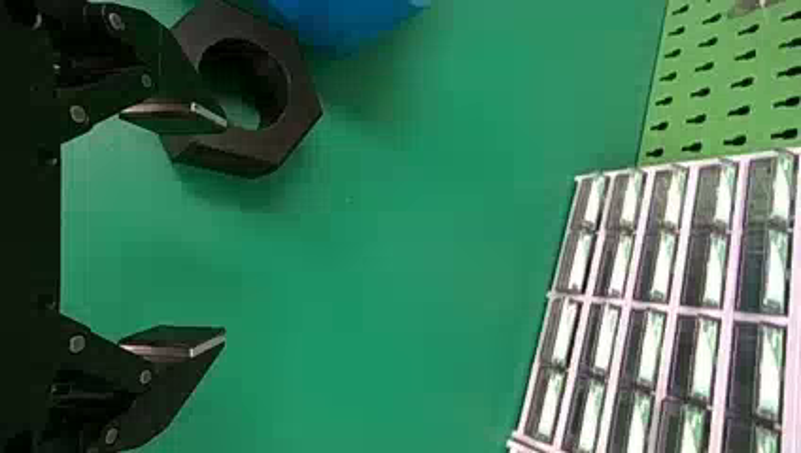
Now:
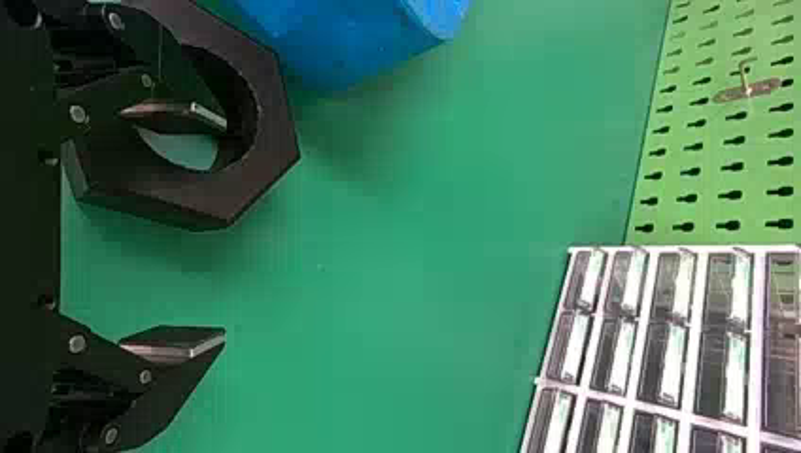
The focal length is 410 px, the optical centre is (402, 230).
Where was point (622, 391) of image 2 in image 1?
[620, 294]
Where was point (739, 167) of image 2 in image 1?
[749, 82]
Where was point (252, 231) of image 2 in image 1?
[293, 176]
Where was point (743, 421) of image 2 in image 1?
[720, 306]
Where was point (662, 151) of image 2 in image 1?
[673, 76]
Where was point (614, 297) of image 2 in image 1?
[615, 215]
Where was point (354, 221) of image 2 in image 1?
[373, 164]
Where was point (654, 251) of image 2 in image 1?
[651, 171]
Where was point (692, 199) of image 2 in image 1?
[701, 119]
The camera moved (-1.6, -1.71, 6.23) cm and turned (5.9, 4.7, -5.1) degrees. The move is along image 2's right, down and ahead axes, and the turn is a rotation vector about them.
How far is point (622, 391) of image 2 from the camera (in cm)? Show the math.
Same point in image 1: (620, 294)
Lens distortion: small
With the camera's turn undone = (620, 294) rotated by (-5.9, -4.7, 5.1) degrees = (575, 352)
Disparity in x = 575 - 622 = -47 px
Pixels from centre = 575 - 402 = 173 px
Depth = (focal length * move right - pixels from centre * move ahead) / disparity = (410 * (-1.6) - 173 * 6.23) / (-47) = (-656 - 1077.79) / (-47) = -1733.79 / (-47) = 36.9 cm
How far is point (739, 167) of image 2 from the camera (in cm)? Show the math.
Same point in image 1: (749, 82)
Lens distortion: small
With the camera's turn undone = (749, 82) rotated by (-5.9, -4.7, 5.1) degrees = (696, 163)
Disparity in x = 696 - 739 = -43 px
Pixels from centre = 696 - 402 = 294 px
Depth = (focal length * move right - pixels from centre * move ahead) / disparity = (410 * (-1.6) - 294 * 6.23) / (-43) = (-656 - 1831.62) / (-43) = -2487.62 / (-43) = 57.9 cm
